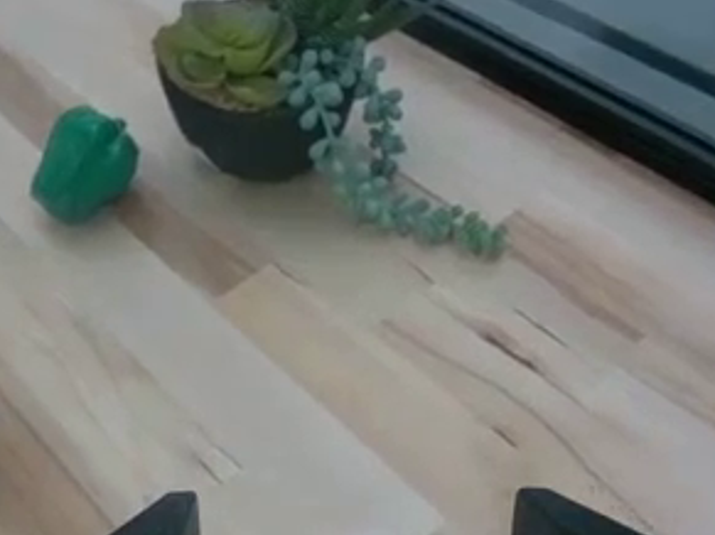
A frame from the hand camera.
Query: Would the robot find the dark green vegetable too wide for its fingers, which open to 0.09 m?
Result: No
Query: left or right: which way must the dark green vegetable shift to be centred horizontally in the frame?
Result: Right
